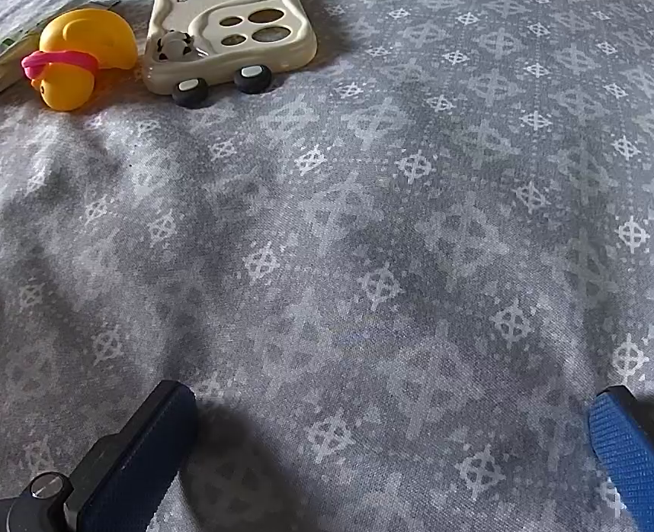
Input: Along the viewing direction, how far away is the surface at column 648, row 182? Round it.
Output: 0.14 metres
Input: Tell me if the surface at column 119, row 125 is beyond 0.31 metres from the camera.
Output: Nope
Input: Camera-to-surface at column 248, row 406 range? Round it.
Output: 0.11 metres
Input: Which is closest to the camera between the surface at column 397, row 462 and the surface at column 482, row 153?
Output: The surface at column 397, row 462
Input: Estimate the distance between the camera and the surface at column 444, row 212. Round it.
Output: 0.14 metres
Input: Could you estimate how far the surface at column 526, row 153 is from the camera? Round it.
Output: 0.15 metres
